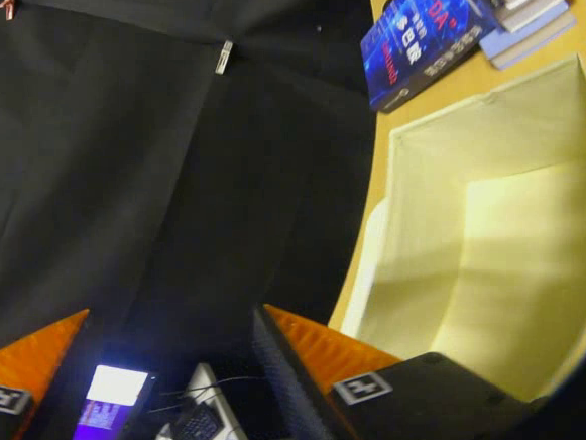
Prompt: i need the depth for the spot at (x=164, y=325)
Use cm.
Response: Roughly 81.6 cm

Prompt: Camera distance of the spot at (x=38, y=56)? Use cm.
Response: Roughly 62.2 cm

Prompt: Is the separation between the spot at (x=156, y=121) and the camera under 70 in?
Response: Yes

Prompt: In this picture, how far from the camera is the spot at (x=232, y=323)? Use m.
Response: Roughly 0.888 m

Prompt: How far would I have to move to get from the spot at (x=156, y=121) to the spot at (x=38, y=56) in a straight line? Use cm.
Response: Roughly 44.7 cm

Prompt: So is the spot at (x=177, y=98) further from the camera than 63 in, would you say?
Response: No

